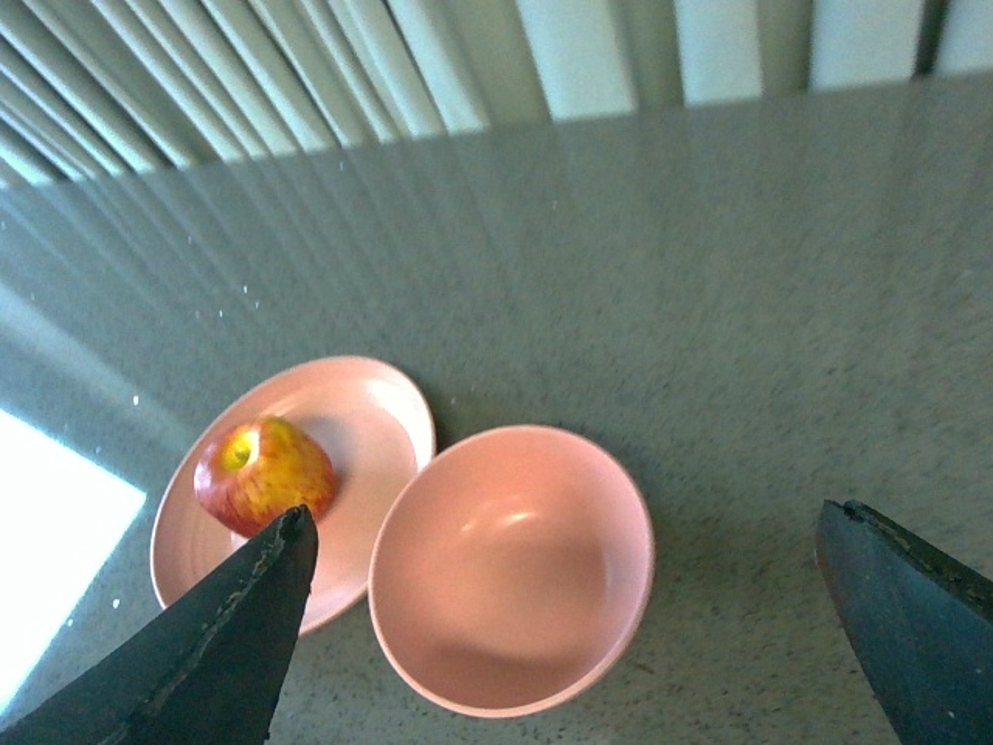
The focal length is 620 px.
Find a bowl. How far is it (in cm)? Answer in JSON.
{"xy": [512, 570], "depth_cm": 33.1}
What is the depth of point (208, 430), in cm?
45.3
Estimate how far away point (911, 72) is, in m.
0.462
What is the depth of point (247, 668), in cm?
7.8
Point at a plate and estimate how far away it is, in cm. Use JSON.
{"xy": [357, 404], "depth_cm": 45.1}
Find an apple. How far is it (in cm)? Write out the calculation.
Position in the image: (264, 469)
Edges: (196, 492), (328, 458)
Size in pixels = √((328 - 196)² + (492 - 458)²) = 136 px
Actual size ≈ 8.0 cm
Distance from the camera = focal length × actual size / size in pixels = 620 × 8.0 / 136 = 36.5 cm
